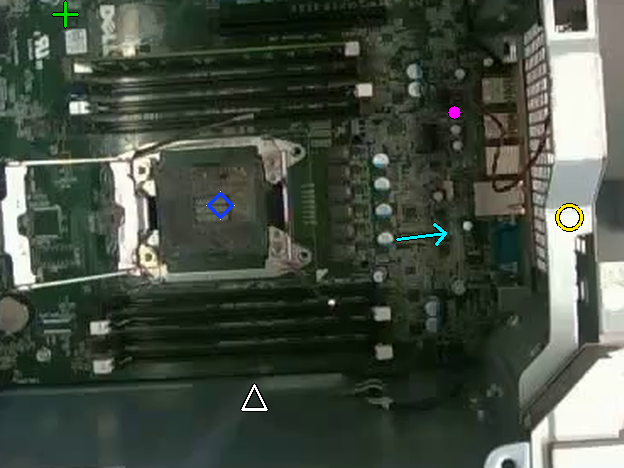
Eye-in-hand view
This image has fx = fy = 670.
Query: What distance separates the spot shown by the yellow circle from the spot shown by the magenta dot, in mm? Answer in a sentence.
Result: I get 144 mm.
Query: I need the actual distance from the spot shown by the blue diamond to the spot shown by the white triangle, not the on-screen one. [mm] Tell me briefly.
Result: 101 mm
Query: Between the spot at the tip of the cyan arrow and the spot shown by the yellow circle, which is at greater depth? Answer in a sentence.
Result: That's the spot at the tip of the cyan arrow.
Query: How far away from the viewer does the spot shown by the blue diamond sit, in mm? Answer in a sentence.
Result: I'd estimate 366 mm.
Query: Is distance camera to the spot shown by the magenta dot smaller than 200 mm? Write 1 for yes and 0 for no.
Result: 0
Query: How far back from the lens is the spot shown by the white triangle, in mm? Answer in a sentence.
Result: The depth is 350 mm.
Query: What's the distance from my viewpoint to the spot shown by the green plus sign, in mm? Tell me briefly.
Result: Roughly 368 mm from the viewpoint.
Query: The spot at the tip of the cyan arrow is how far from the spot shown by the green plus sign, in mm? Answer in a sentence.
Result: I'd say 237 mm.
